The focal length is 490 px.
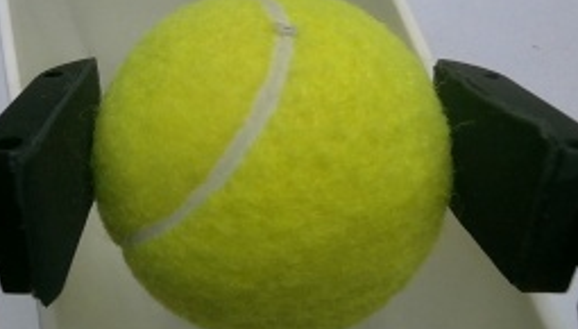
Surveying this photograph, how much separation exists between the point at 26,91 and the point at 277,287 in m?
0.057

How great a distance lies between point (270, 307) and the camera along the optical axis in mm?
70

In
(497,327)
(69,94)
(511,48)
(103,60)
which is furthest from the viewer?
(511,48)

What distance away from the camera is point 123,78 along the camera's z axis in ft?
0.239

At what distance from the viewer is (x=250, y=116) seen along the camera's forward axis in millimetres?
61

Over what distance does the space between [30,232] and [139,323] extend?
0.383ft

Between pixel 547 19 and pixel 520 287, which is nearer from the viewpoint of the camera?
pixel 520 287

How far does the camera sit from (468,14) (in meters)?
0.232

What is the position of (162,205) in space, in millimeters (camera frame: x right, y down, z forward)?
(-17, 5, 65)

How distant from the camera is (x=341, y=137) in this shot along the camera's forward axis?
0.064 meters

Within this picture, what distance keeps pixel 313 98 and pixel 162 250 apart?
0.030m

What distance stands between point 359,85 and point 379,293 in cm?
3.2

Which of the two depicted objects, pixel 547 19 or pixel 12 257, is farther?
pixel 547 19

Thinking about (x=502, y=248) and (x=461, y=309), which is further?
(x=461, y=309)

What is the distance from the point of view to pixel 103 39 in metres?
0.176

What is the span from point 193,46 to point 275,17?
0.039ft

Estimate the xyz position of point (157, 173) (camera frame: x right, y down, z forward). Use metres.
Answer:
(-0.018, 0.001, 0.065)

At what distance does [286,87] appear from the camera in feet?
0.204

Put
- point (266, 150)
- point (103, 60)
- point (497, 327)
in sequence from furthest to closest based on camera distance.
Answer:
1. point (103, 60)
2. point (497, 327)
3. point (266, 150)

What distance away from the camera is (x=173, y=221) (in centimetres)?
6.5

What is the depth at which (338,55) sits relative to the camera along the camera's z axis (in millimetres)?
67

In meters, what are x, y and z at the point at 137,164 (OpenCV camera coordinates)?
(-0.021, 0.000, 0.066)
